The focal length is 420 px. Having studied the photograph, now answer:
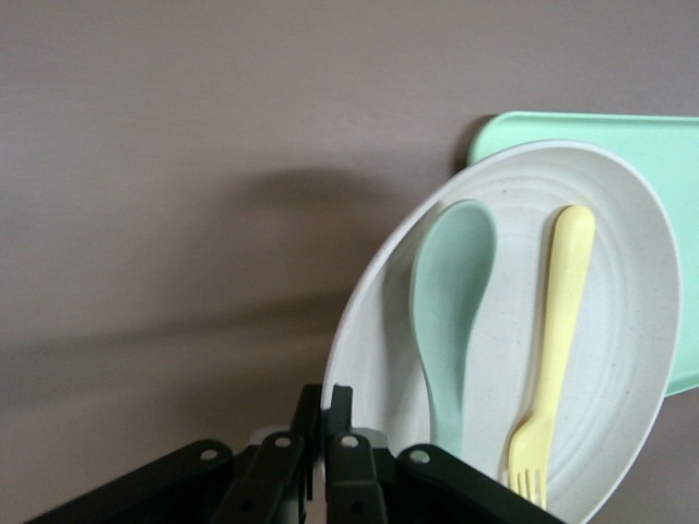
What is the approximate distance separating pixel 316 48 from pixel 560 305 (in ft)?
0.620

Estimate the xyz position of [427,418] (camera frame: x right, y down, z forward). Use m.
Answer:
(0.032, 0.065, 0.180)

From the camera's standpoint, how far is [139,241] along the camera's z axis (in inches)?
8.87

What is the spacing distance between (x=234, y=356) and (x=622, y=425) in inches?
8.50

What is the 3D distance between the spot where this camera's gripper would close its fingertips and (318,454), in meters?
0.026

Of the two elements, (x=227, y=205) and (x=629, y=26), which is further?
(x=629, y=26)

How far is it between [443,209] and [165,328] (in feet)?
0.568

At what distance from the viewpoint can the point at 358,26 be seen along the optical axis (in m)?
0.246

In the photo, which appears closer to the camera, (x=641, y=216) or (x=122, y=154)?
(x=641, y=216)

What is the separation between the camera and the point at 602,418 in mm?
216

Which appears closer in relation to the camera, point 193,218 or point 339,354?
point 339,354

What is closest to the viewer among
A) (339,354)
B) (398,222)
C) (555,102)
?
(339,354)

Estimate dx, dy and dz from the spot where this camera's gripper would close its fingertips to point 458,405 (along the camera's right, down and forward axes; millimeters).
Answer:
(52, -8, 2)

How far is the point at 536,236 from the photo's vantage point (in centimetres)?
18.6

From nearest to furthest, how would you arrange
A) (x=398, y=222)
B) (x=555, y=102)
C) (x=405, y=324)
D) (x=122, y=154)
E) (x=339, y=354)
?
(x=339, y=354), (x=405, y=324), (x=122, y=154), (x=398, y=222), (x=555, y=102)

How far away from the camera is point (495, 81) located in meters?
0.287

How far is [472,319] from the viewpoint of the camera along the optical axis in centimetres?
16.2

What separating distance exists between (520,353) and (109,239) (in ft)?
0.701

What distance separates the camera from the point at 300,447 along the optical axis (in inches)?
4.69

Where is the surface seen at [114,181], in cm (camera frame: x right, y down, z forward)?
(-12.2, -4.4, 21.6)

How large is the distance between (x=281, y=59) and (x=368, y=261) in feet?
0.427

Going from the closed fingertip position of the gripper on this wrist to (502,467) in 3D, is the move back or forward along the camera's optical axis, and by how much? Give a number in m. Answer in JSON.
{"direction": "forward", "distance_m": 0.039}

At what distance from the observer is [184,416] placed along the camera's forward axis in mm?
253

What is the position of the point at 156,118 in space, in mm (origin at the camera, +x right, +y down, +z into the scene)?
(-101, -77, 217)

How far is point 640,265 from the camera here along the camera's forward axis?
20.4 cm

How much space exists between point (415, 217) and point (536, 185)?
0.212ft

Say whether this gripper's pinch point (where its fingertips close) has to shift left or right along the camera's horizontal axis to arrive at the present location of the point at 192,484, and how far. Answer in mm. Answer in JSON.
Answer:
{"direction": "left", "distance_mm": 29}
